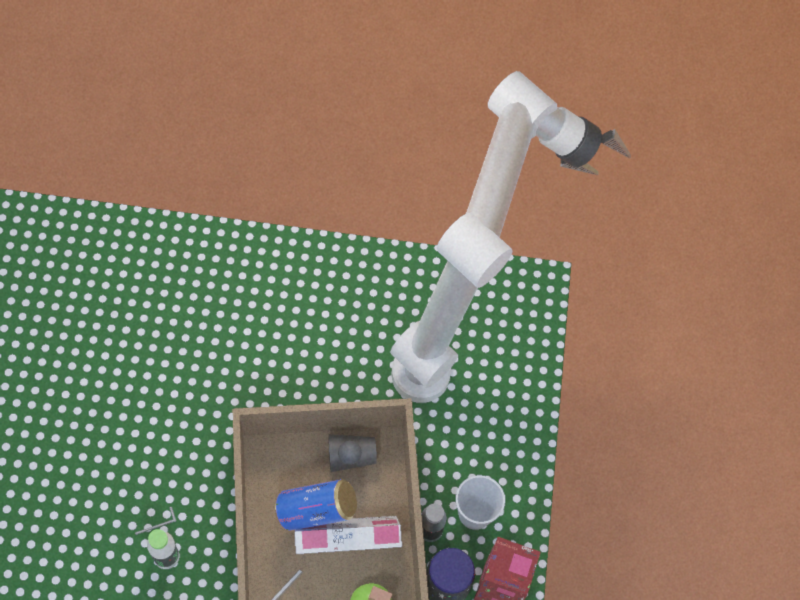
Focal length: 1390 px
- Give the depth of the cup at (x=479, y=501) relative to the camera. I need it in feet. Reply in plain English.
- Around 8 feet.
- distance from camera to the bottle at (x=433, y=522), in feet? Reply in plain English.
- The depth is 7 feet.
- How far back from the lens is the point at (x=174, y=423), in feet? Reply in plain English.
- I'd say 8 feet.
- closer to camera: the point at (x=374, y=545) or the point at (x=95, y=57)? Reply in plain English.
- The point at (x=374, y=545), by the look of it.
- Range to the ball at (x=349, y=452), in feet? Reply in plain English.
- I'd estimate 8 feet.
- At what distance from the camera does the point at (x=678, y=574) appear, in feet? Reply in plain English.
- Roughly 10 feet.
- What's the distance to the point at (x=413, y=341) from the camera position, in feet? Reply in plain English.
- It's about 8 feet away.
